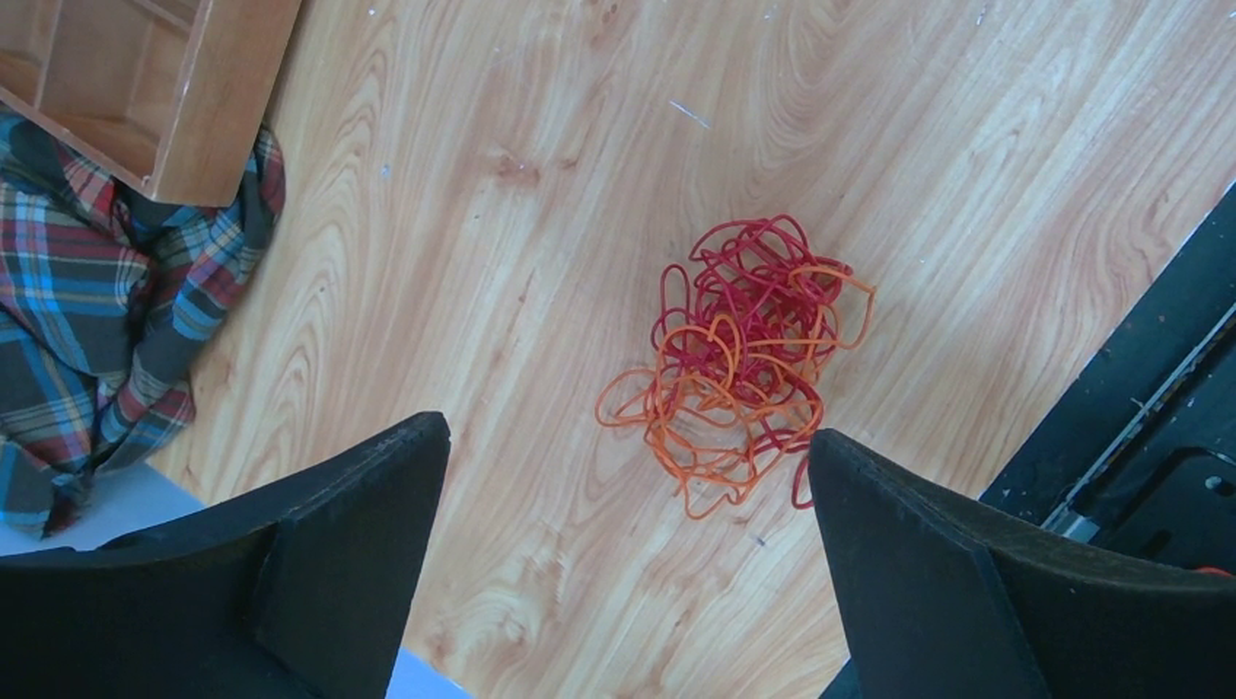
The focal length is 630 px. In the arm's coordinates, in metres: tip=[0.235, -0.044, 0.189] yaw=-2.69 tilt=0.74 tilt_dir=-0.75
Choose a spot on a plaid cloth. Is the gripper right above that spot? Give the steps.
Plaid cloth: pixel (126, 270)
Where the gripper would land: (735, 336)
Offset right in the picture ≈ -0.353 m
Offset up in the picture ≈ 0.020 m
Picture right, in the arm's axes = (cos(yaw), sin(yaw)) = (cos(-2.69), sin(-2.69)) = (-0.900, -0.436)
Picture up, in the arm's axes = (-sin(yaw), cos(yaw)) = (0.436, -0.900)
Move = offset right × picture right + offset up × picture up = -0.353 × (-0.900, -0.436) + 0.020 × (0.436, -0.900) = (0.326, 0.136) m
New position = tip + move = (0.235, -0.044) + (0.326, 0.136) = (0.561, 0.092) m
Distance to move = √(0.326² + 0.136²) = 0.353 m
Lined up (within 0.02 m)? 0.353 ≥ 0.02, so no
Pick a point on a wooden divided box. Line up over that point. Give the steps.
Wooden divided box: pixel (139, 76)
Where the gripper would land: (735, 336)
Offset right in the picture ≈ -0.356 m
Offset up in the picture ≈ 0.133 m
Picture right, in the arm's axes = (cos(yaw), sin(yaw)) = (cos(-2.69), sin(-2.69)) = (-0.900, -0.436)
Picture up, in the arm's axes = (-sin(yaw), cos(yaw)) = (0.436, -0.900)
Move = offset right × picture right + offset up × picture up = -0.356 × (-0.900, -0.436) + 0.133 × (0.436, -0.900) = (0.378, 0.036) m
New position = tip + move = (0.235, -0.044) + (0.378, 0.036) = (0.613, -0.008) m
Distance to move = √(0.378² + 0.036²) = 0.380 m
Lined up before the move (within 0.02 m)? 0.380 ≥ 0.02, so no
